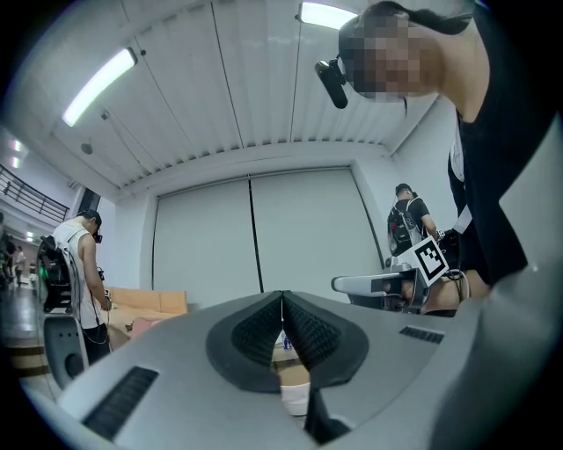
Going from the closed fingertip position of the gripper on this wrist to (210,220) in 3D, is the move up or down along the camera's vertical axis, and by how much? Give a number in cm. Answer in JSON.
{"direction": "up", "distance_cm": 15.1}

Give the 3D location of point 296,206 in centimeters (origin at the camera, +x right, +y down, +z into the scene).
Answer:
(24.2, -29.9, 189.1)

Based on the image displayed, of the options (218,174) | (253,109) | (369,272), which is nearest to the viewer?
(253,109)

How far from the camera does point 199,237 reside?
174.0cm

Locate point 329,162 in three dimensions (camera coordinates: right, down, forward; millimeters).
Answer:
(817, -1074, 2002)

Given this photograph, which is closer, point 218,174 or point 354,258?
point 354,258

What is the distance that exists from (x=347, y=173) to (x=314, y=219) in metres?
1.11

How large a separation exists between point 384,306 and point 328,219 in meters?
1.75

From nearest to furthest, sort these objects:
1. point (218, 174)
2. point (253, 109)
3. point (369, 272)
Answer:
1. point (253, 109)
2. point (369, 272)
3. point (218, 174)

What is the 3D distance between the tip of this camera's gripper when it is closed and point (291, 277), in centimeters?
159.8

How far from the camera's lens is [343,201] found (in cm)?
192.3

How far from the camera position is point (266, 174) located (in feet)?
6.71

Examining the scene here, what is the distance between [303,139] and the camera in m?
1.88

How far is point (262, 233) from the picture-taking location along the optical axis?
1.77 meters

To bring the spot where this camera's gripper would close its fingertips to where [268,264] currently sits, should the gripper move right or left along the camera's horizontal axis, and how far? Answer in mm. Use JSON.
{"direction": "left", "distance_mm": 151}

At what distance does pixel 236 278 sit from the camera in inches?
62.34

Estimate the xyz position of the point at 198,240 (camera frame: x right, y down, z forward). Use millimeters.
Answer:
(-1169, 195, 1729)

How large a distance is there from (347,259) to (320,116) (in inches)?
79.92

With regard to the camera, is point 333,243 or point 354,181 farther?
point 354,181

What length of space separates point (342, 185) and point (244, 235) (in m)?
1.72

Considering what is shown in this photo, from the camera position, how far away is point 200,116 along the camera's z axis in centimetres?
120.8

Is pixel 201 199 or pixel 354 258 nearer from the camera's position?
pixel 354 258

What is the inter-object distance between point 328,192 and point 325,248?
886 millimetres

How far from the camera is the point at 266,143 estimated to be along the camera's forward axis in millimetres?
1871

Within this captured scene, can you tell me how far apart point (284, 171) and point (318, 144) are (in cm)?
73.6

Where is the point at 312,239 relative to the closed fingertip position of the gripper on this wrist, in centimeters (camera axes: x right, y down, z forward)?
(42.8, 11.7, 163.2)

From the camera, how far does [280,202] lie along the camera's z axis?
6.255ft
